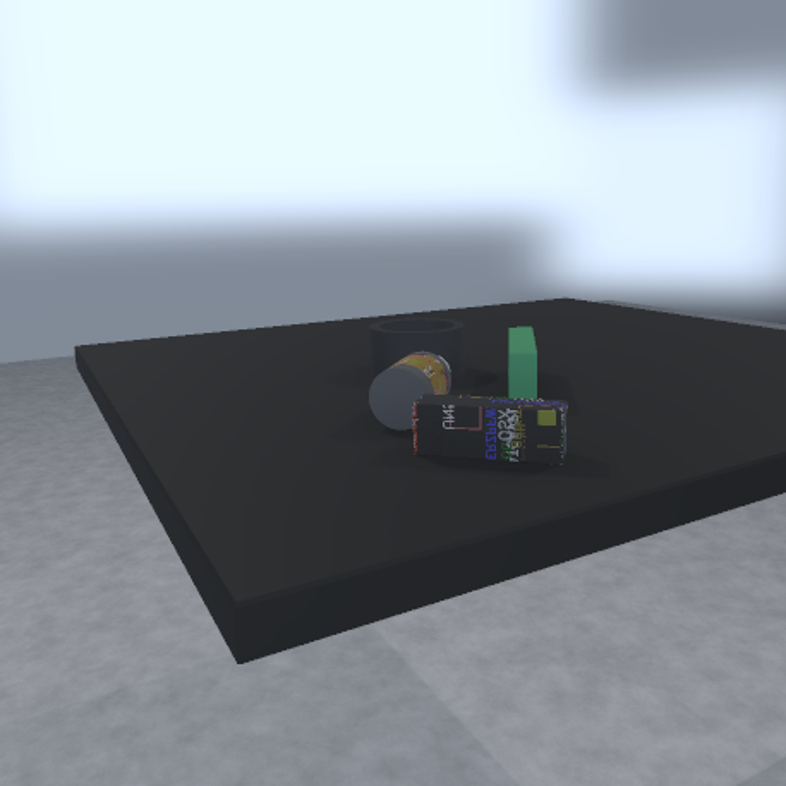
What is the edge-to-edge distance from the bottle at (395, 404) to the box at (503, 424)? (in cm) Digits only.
2.5
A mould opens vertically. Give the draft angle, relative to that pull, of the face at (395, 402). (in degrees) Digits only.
0
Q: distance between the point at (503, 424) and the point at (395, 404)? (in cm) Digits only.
10.5
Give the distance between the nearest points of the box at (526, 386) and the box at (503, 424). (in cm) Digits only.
10.9
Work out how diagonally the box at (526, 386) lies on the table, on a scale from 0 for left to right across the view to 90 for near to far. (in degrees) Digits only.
81
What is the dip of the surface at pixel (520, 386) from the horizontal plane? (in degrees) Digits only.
90
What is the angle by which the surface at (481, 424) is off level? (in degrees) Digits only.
90
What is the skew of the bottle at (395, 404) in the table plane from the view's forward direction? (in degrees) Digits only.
19
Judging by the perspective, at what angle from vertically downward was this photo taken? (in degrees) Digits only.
76
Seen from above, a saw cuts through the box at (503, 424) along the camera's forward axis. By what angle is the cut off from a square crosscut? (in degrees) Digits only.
17
